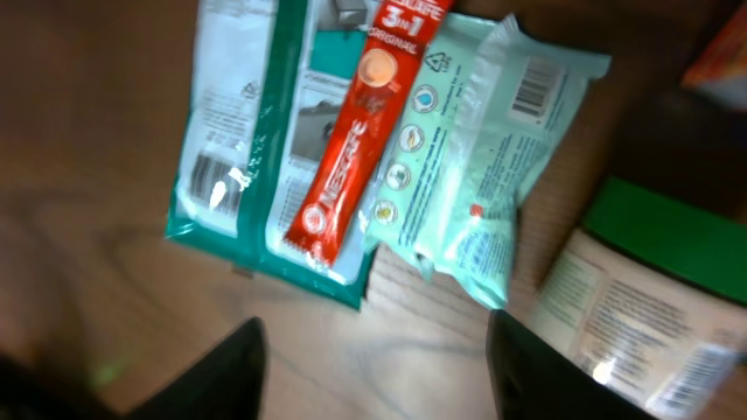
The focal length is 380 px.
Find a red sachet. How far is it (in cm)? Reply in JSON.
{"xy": [409, 19], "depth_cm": 17.1}
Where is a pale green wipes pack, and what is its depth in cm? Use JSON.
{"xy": [525, 89], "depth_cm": 16.3}
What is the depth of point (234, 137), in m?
0.22
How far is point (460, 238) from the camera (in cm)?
17.7
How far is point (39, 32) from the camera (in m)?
0.26
